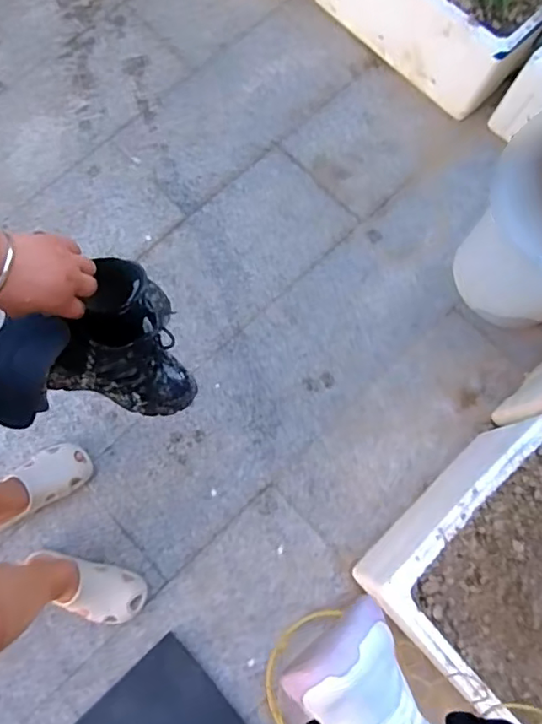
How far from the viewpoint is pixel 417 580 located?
999 mm

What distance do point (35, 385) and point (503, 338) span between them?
113.7cm

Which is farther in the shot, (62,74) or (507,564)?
(62,74)

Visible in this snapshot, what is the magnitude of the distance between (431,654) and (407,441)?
1.500 feet

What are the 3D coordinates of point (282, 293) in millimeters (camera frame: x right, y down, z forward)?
(21, -165, 1386)

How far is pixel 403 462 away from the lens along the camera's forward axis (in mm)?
1316

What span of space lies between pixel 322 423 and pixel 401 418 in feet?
0.597

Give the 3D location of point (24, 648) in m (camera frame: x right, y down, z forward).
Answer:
(-0.521, 0.601, 1.172)

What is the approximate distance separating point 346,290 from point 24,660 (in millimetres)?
1079

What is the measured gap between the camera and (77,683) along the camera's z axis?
1164 millimetres

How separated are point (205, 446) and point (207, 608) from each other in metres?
0.340

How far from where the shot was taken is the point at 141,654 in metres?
1.181

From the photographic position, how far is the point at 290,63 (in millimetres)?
1531

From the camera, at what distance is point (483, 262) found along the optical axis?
1300 mm

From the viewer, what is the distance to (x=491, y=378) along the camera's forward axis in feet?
4.559

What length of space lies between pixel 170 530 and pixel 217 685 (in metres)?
0.325

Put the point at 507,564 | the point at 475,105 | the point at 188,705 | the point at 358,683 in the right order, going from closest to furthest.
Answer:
the point at 358,683
the point at 507,564
the point at 188,705
the point at 475,105

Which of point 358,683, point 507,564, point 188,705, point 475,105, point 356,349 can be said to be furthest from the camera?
point 475,105

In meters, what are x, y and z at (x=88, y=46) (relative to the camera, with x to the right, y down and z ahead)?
(-0.498, -0.846, 1.498)

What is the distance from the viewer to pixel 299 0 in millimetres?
1602

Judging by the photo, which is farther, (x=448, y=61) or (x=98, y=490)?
(x=448, y=61)

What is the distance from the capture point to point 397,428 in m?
1.332
